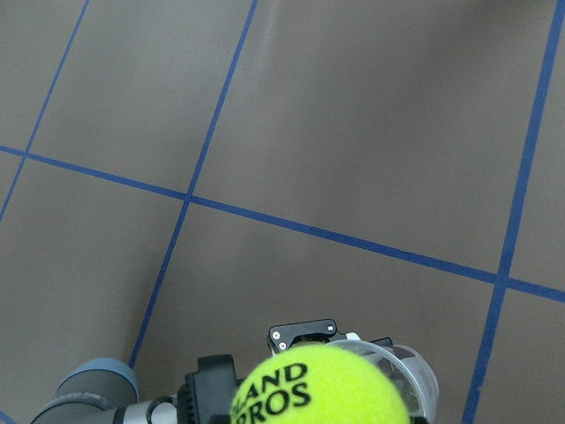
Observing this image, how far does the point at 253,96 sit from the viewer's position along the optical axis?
22.54 inches

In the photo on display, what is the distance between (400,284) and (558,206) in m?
0.17

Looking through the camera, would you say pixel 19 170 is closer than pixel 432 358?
No

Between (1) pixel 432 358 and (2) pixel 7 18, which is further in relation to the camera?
(2) pixel 7 18

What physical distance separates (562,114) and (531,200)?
0.09 m

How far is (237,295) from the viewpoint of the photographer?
509 millimetres

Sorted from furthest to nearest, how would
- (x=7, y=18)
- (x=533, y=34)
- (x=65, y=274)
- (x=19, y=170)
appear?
1. (x=7, y=18)
2. (x=19, y=170)
3. (x=65, y=274)
4. (x=533, y=34)

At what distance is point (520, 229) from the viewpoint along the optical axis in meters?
0.40

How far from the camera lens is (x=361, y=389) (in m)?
0.14

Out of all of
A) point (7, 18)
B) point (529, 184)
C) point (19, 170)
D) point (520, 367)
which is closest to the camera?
point (520, 367)

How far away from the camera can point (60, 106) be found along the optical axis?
2.463 feet

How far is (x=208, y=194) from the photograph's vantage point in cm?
56.4

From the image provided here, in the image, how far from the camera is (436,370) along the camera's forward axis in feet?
1.31

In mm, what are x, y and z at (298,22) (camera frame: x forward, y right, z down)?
(570, 23, -263)

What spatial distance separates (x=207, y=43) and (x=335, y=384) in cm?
60.2

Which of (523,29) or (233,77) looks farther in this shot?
(233,77)

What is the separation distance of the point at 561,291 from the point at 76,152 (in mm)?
716

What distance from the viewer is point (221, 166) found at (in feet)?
1.86

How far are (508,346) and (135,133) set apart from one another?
0.58 metres

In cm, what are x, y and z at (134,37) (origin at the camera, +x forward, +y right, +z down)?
(71.1, -25.9, -30.2)

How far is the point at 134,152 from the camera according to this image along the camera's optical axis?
64.4 cm

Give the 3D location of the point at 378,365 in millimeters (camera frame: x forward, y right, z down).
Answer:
(273, 64, 104)

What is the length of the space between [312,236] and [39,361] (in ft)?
1.55
